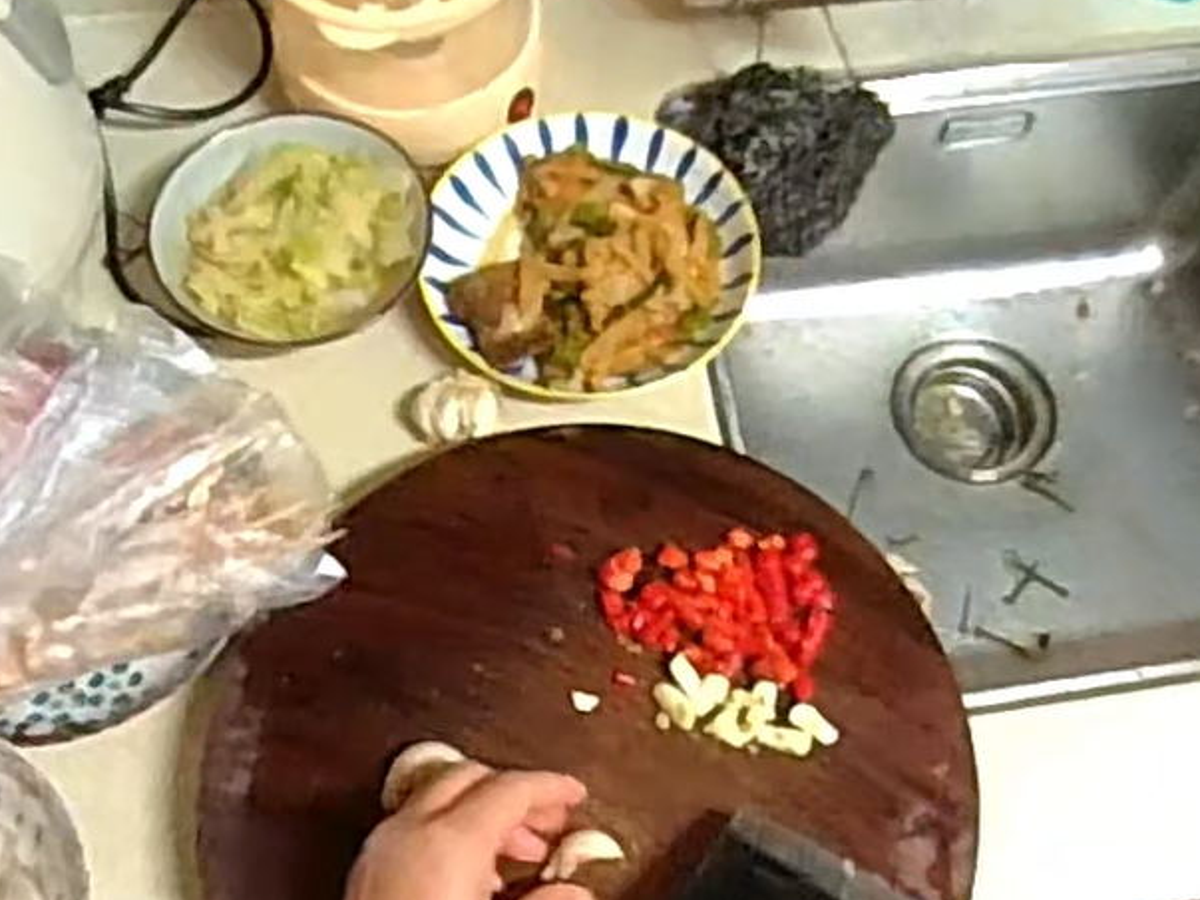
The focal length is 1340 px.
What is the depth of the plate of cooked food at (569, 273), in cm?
69.7
